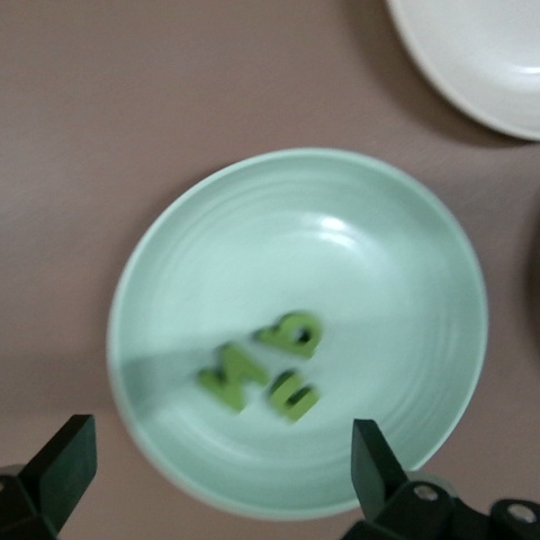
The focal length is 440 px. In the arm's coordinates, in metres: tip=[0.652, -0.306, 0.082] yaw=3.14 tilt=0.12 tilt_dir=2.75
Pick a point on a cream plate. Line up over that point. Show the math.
Cream plate: at (519, 56)
Spot straight below the gripper: (217, 366)
Offset right in the image ~ 0.171 m
Offset up in the image ~ 0.167 m
Image right, in the arm's axes = (cos(yaw), sin(yaw)) = (cos(3.14), sin(3.14)) = (-1.000, 0.002)
Image up, in the arm's axes = (-sin(yaw), cos(yaw)) = (-0.002, -1.000)
Move = offset right * image right + offset up * image up = 0.171 * (-1.000, 0.002) + 0.167 * (-0.002, -1.000) = (-0.171, -0.167) m
Target = tip + move = (0.652, -0.306) + (-0.171, -0.167) = (0.481, -0.473) m
Length of the move = sqrt((-0.171)**2 + (-0.167)**2) = 0.239 m
Lined up before moving (within 0.02 m)? 0.239 >= 0.02, so no
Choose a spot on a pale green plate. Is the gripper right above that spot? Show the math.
Pale green plate: at (361, 236)
Spot straight below the gripper: (217, 366)
Offset right in the image ~ 0.082 m
Offset up in the image ~ 0.071 m
Image right, in the arm's axes = (cos(yaw), sin(yaw)) = (cos(3.14), sin(3.14)) = (-1.000, 0.002)
Image up, in the arm's axes = (-sin(yaw), cos(yaw)) = (-0.002, -1.000)
Move = offset right * image right + offset up * image up = 0.082 * (-1.000, 0.002) + 0.071 * (-0.002, -1.000) = (-0.082, -0.071) m
Target = tip + move = (0.652, -0.306) + (-0.082, -0.071) = (0.570, -0.377) m
Length of the move = sqrt((-0.082)**2 + (-0.071)**2) = 0.108 m
Lined up (within 0.02 m)? 0.108 >= 0.02, so no
